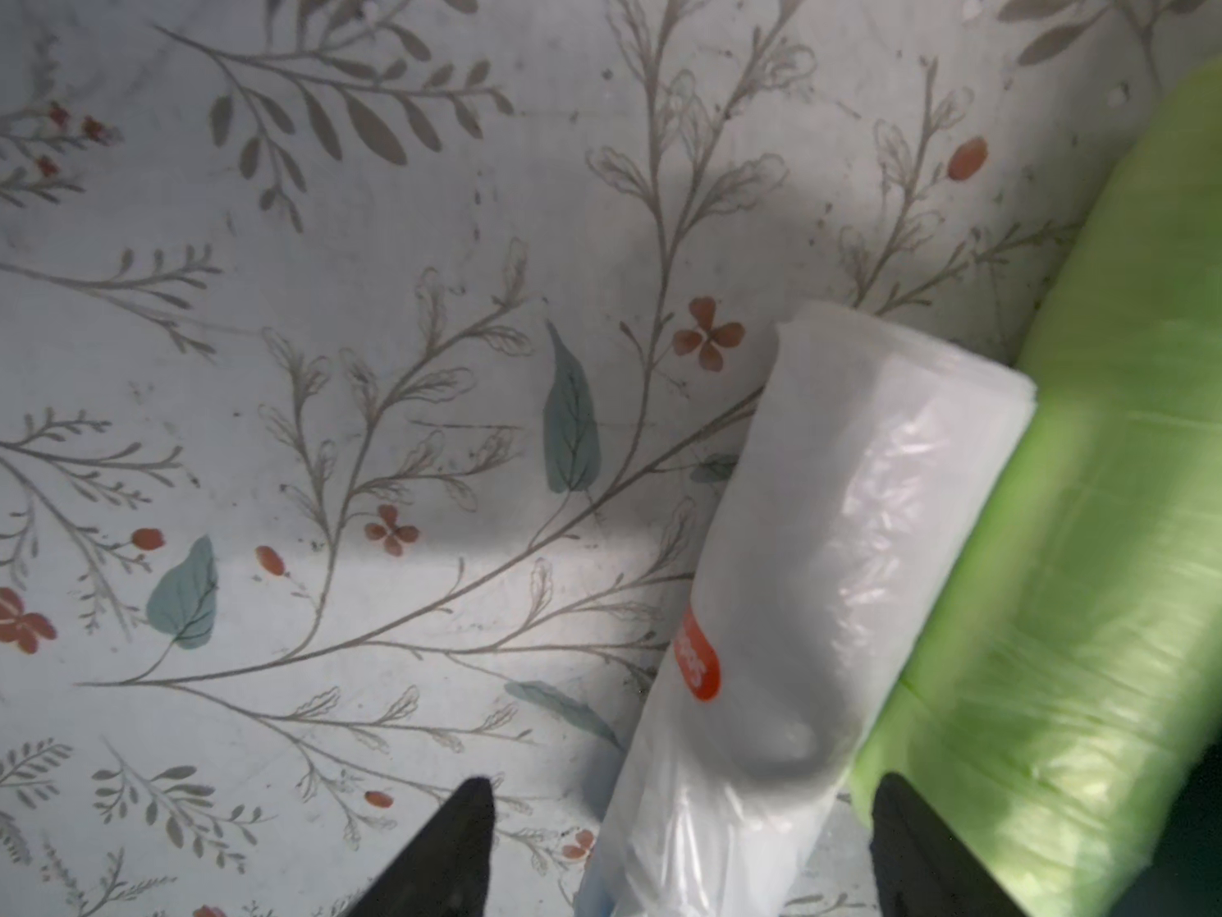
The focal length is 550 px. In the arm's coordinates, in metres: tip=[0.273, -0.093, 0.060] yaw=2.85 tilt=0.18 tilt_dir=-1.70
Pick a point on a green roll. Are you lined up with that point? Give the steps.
Green roll: pixel (1169, 511)
Going straight down, the gripper lands at: (679, 790)
Error right in the picture: about 0.067 m
Error up in the picture: about 0.051 m
Picture right, in the arm's axes = (cos(yaw), sin(yaw)) = (cos(2.85), sin(2.85)) = (-0.958, 0.287)
Picture up, in the arm's axes = (-sin(yaw), cos(yaw)) = (-0.287, -0.958)
Move = error right * picture right + error up * picture up = 0.067 * (-0.958, 0.287) + 0.051 * (-0.287, -0.958) = (-0.079, -0.030) m
Target = tip + move = (0.273, -0.093) + (-0.079, -0.030) = (0.194, -0.123) m
Distance to move = sqrt((-0.079)^2 + (-0.030)^2) = 0.085 m
Lined up (within 0.02 m)? 0.085 >= 0.02, so no
